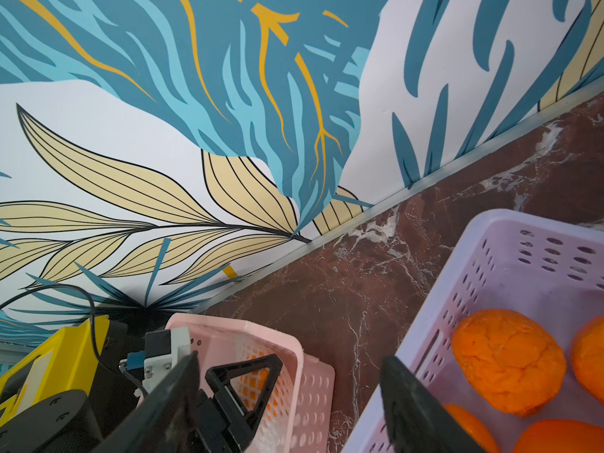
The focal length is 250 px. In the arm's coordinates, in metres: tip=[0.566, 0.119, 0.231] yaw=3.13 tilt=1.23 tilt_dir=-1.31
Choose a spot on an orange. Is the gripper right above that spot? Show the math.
Orange: pixel (510, 357)
Spot straight below the gripper: (429, 414)
Gap right in the picture ≈ 0.072 m
Gap up in the picture ≈ 0.021 m
Picture right, in the arm's axes = (cos(yaw), sin(yaw)) = (cos(3.13), sin(3.13)) = (-1.000, 0.012)
Picture up, in the arm's axes = (-sin(yaw), cos(yaw)) = (-0.012, -1.000)
Move = gap right × picture right + gap up × picture up = 0.072 × (-1.000, 0.012) + 0.021 × (-0.012, -1.000) = (-0.072, -0.020) m
Target = tip + move = (0.566, 0.119) + (-0.072, -0.020) = (0.494, 0.099) m
Distance to move = √((-0.072)² + (-0.020)²) = 0.075 m
Lined up (within 0.02 m)? 0.075 ≥ 0.02, so no
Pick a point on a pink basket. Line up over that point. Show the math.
Pink basket: pixel (555, 271)
Spot straight below the gripper: (429, 414)
Gap right in the picture ≈ 0.125 m
Gap up in the picture ≈ 0.079 m
Picture right, in the arm's axes = (cos(yaw), sin(yaw)) = (cos(3.13), sin(3.13)) = (-1.000, 0.012)
Picture up, in the arm's axes = (-sin(yaw), cos(yaw)) = (-0.012, -1.000)
Move = gap right × picture right + gap up × picture up = 0.125 × (-1.000, 0.012) + 0.079 × (-0.012, -1.000) = (-0.126, -0.077) m
Target = tip + move = (0.566, 0.119) + (-0.126, -0.077) = (0.440, 0.042) m
Distance to move = √((-0.126)² + (-0.077)²) = 0.148 m
Lined up already (within 0.02 m)? 0.148 ≥ 0.02, so no
